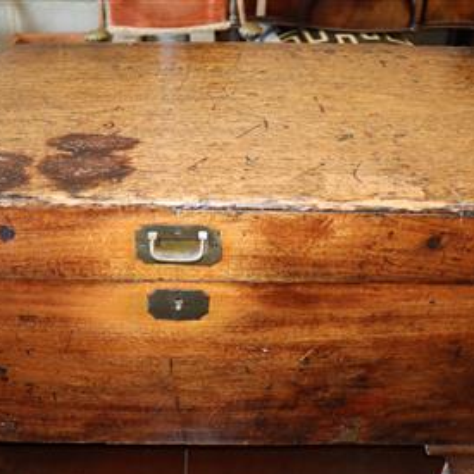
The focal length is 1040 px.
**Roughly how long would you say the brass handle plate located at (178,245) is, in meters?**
I'd guess 0.095 m.

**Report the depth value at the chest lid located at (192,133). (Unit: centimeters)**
The chest lid located at (192,133) sits about 126.7 cm away.

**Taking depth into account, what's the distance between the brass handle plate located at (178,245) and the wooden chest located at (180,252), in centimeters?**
approx 1.5 cm

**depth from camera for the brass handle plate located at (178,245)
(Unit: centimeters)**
It's 116.8 cm away.

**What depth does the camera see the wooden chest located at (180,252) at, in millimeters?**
The camera is 1155 mm from the wooden chest located at (180,252).

